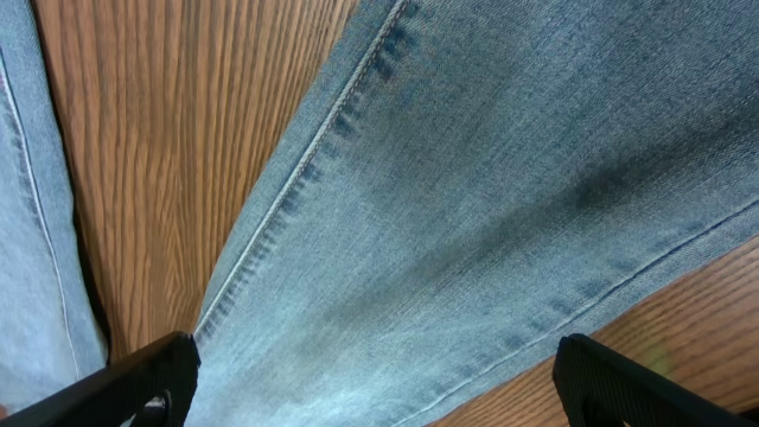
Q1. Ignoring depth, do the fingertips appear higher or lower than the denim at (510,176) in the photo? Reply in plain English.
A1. In the photo, the fingertips appear lower than the denim at (510,176).

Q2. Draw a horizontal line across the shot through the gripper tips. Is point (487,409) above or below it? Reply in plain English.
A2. Point (487,409) appears below the gripper tips in the shot.

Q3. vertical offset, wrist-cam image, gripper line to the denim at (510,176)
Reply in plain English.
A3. 2.4 centimeters up in the wrist view.

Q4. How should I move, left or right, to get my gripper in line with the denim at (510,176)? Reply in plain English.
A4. Easy: right.

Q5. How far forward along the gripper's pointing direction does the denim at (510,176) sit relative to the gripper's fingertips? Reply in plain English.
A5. Roughly 6.4 centimeters.

